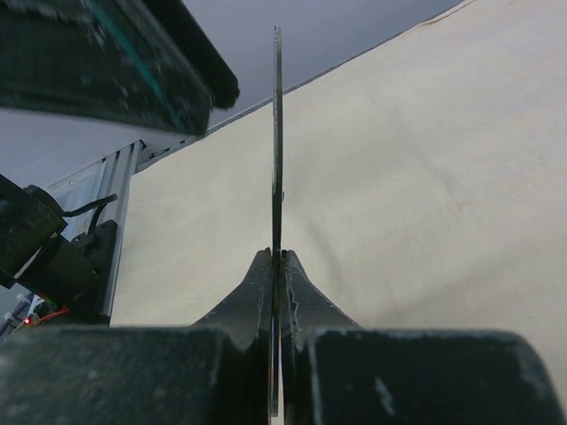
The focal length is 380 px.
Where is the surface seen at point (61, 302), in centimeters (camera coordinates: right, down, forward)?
(-23.6, 9.6, 40.4)

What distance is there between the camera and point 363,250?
316mm

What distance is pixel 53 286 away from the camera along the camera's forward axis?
39.0 centimetres

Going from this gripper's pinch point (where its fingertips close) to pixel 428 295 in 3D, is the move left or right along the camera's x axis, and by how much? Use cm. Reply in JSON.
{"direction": "right", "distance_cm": 10.4}

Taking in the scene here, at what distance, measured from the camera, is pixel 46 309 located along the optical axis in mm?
417

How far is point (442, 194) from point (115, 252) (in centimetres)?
36.8

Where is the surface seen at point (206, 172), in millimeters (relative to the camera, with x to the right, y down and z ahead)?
(-99, -52, 495)

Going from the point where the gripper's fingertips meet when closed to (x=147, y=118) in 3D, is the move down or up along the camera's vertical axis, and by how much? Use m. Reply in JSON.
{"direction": "up", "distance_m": 0.042}

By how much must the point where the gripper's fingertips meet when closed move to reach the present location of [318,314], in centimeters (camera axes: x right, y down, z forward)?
(1.0, 0.5, -6.7)

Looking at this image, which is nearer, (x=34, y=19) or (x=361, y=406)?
(x=361, y=406)

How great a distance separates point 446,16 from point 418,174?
310mm

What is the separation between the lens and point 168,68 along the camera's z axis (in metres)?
0.096

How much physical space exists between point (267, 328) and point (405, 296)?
22.3 cm

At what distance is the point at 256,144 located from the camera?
0.491 meters

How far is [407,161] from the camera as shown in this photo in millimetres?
364

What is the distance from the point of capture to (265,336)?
0.067m

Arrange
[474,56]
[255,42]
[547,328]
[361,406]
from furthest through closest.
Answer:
[255,42] > [474,56] > [547,328] > [361,406]

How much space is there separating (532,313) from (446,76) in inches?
11.54

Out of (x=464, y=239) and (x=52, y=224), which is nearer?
(x=464, y=239)

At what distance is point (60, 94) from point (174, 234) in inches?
13.78

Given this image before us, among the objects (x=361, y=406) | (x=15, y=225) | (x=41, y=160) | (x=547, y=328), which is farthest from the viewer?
(x=41, y=160)

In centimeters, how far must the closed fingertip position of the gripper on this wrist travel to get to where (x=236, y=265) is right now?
21.9

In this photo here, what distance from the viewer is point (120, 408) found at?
30 millimetres

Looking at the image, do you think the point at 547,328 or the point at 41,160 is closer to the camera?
the point at 547,328

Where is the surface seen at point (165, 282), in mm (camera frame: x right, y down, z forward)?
(-120, 71, 387)

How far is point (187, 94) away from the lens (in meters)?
0.099

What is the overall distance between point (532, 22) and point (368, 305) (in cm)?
39.4
